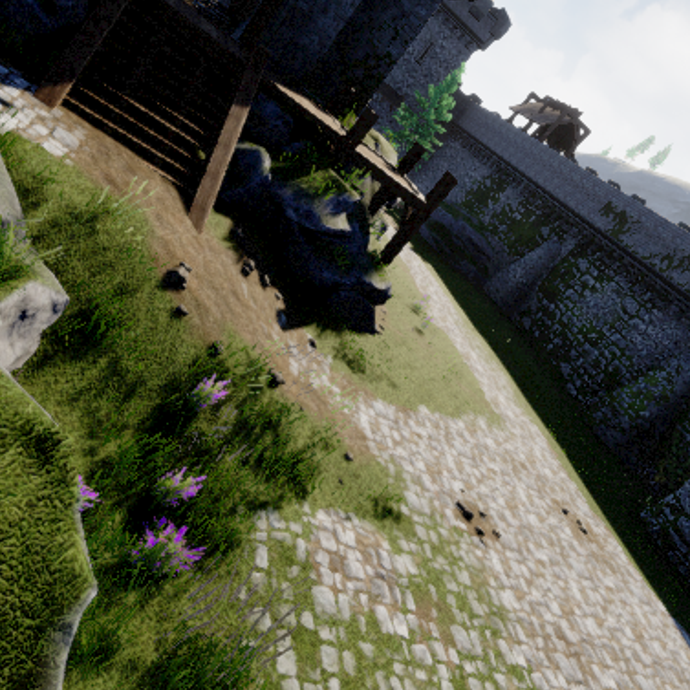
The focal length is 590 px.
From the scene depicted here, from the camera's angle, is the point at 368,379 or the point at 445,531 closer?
the point at 445,531

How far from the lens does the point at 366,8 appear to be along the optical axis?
18.2 metres

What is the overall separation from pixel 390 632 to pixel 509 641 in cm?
297

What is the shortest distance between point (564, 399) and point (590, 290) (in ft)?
28.8

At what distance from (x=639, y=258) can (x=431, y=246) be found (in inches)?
509

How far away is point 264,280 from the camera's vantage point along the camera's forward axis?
12415mm

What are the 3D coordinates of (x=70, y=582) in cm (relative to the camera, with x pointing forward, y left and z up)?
(456, 203, -175)

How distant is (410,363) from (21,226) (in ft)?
40.9

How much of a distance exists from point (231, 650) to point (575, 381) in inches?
1157

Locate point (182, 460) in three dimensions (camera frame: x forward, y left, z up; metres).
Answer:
(8.49, 2.28, -1.60)

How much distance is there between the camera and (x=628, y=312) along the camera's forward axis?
103 feet

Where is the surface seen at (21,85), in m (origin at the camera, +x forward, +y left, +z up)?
(9.62, 5.33, 4.31)

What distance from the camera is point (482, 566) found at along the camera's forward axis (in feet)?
38.3

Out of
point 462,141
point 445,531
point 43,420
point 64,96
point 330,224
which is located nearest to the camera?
point 43,420

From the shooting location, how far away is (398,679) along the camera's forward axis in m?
8.08

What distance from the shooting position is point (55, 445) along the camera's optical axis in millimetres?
4890

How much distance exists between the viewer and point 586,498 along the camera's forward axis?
752 inches

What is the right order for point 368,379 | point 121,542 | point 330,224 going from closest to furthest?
point 121,542 < point 330,224 < point 368,379

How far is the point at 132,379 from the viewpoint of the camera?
8351 mm

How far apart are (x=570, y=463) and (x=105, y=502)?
17.8m

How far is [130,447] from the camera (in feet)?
24.8

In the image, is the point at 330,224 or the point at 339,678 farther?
the point at 330,224

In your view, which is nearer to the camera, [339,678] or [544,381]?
[339,678]
